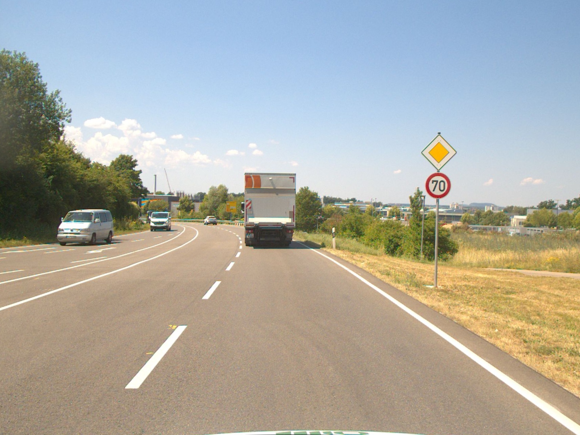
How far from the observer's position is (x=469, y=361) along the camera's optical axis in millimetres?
6106

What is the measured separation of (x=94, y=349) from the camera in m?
6.63

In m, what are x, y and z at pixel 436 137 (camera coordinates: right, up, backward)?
(3.41, 1.78, -13.63)

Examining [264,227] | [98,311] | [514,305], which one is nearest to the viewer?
[98,311]

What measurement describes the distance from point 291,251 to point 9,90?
22476mm

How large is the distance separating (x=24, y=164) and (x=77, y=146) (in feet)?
39.4

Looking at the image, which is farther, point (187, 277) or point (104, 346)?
point (187, 277)

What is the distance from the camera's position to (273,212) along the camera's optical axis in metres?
28.5

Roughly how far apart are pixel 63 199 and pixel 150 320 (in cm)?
4191

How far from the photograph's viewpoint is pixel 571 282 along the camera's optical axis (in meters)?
14.7

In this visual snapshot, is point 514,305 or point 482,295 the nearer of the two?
point 514,305

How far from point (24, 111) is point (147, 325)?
31.4m

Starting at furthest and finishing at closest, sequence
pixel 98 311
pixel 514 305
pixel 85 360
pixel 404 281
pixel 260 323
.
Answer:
pixel 404 281
pixel 514 305
pixel 98 311
pixel 260 323
pixel 85 360

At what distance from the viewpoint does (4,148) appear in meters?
37.2

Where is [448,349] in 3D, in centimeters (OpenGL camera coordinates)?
(178, -142, -659)

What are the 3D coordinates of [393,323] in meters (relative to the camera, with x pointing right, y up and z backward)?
(1.48, -1.44, -8.37)

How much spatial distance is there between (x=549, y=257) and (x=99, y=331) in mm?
23608

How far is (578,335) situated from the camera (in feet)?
25.5

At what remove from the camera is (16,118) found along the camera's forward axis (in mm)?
34884

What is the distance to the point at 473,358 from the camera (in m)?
6.19

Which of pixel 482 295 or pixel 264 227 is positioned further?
pixel 264 227

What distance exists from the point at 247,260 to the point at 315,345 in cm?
1355

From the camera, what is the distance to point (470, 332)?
758cm
